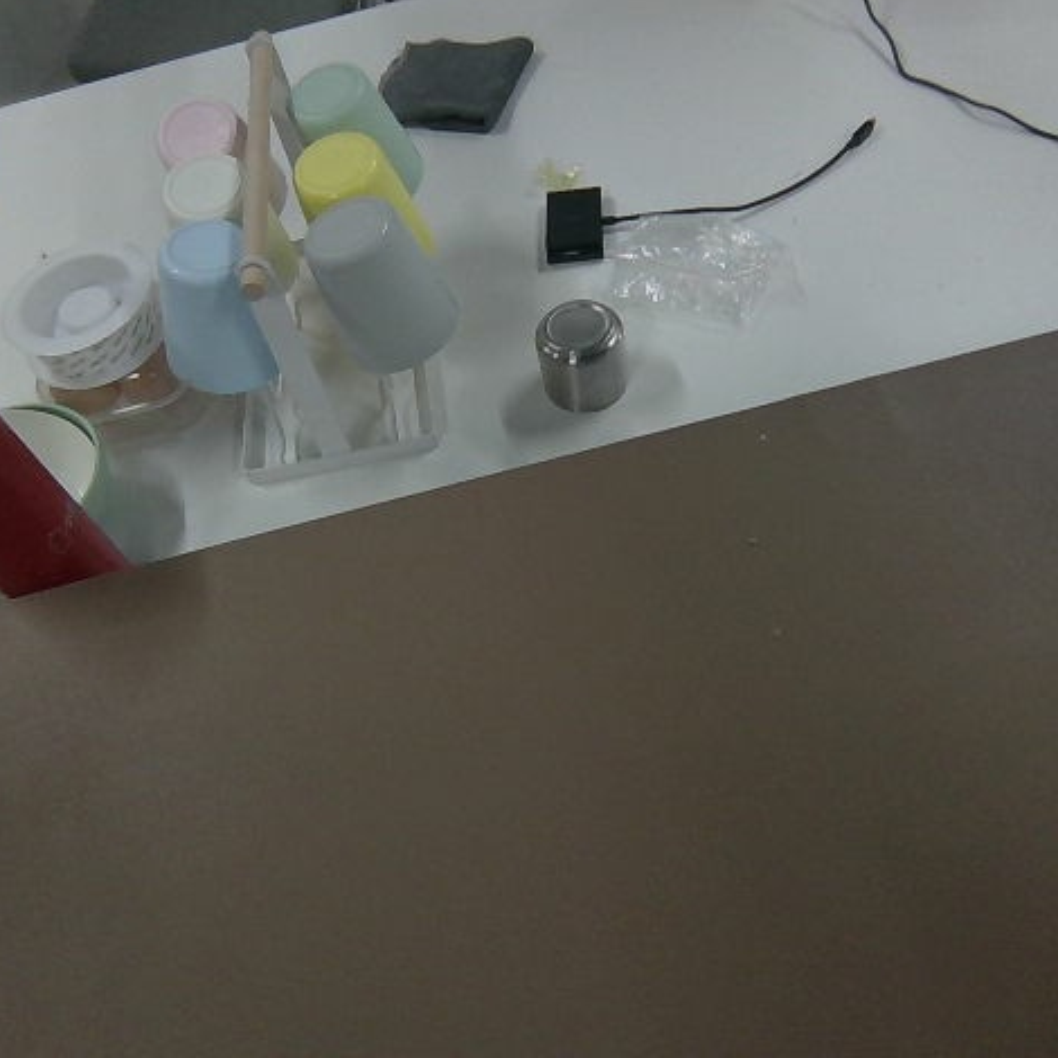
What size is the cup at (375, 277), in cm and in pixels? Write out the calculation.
Real span ≈ 10.3 cm
Opposite edges: (333, 206), (423, 359)
Span in the image = √((423 - 333)² + (359 - 206)²) = 178 px
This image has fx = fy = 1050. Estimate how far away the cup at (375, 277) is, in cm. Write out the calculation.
Distance from the camera = focal length · real span / span in the image = 1050 · 10.3 / 178 = 60.8 cm
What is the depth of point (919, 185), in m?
0.771
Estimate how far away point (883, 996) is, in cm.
37.9
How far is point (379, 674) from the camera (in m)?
0.488
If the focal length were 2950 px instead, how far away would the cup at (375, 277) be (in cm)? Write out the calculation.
Distance from the camera = focal length · real span / span in the image = 2950 · 10.3 / 178 = 170.7 cm
